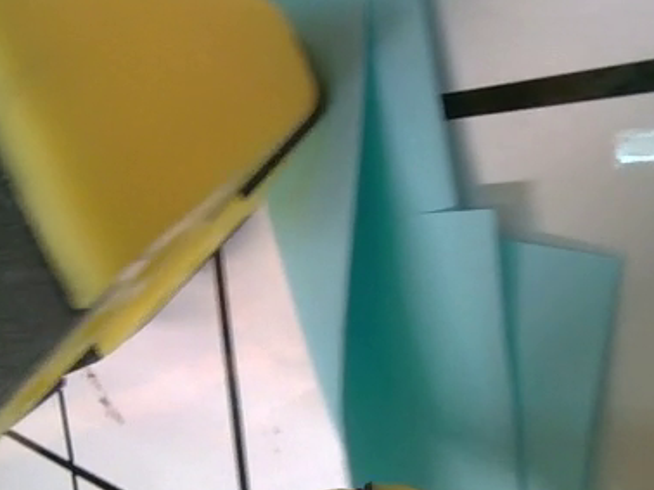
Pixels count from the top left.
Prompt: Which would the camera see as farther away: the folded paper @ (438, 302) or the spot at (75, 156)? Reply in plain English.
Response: Ranking the folded paper @ (438, 302) and the spot at (75, 156) by depth, the farther comes out as the folded paper @ (438, 302).

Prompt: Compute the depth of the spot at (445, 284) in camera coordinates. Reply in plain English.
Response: Along the camera's viewing axis, the spot at (445, 284) is 4.4 inches out.

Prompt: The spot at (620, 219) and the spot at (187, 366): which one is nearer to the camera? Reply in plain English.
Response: For the spot at (620, 219) versus the spot at (187, 366), closer to the camera is the spot at (620, 219).

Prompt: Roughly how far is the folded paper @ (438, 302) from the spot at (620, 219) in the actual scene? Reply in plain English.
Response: The straight-line distance between the folded paper @ (438, 302) and the spot at (620, 219) is 1.3 inches.

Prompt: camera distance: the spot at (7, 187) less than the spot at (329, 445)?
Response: Yes.

